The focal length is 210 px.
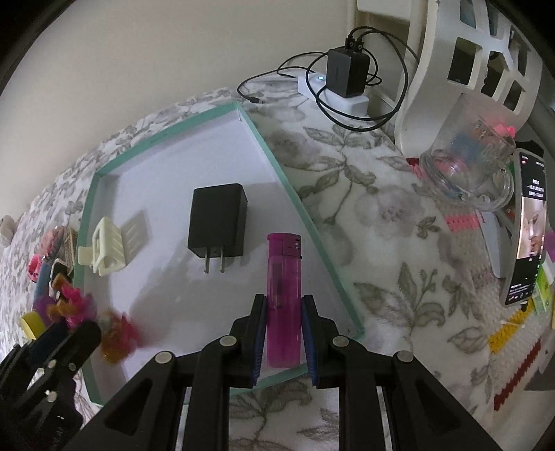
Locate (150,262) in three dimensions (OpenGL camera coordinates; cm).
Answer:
(-11.9, -1.6, -16.8)

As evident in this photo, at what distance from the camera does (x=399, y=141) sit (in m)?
0.22

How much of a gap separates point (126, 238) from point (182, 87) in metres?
0.35

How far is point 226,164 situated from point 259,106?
0.442 ft

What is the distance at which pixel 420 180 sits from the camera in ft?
0.63

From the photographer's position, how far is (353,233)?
0.552ft

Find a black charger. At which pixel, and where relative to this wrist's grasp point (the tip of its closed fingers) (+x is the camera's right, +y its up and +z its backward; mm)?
[217,220], offset (-47, 54, -19)

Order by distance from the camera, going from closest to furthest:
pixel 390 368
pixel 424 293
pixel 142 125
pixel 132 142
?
pixel 390 368 < pixel 424 293 < pixel 132 142 < pixel 142 125

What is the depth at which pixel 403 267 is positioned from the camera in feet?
0.50

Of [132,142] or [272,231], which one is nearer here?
[272,231]

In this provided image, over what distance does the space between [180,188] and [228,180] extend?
2.13 inches

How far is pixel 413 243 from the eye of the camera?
0.525 ft

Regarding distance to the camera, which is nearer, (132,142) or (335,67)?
(335,67)

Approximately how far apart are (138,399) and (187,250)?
13.7 cm

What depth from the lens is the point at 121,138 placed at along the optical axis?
0.951ft

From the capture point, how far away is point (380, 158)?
0.675ft

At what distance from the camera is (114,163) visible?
215 mm

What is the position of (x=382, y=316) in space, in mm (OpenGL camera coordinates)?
(74, -52, -138)

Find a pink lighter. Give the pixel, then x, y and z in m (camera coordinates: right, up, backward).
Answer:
(283, 295), at (0.001, -0.028, -0.116)
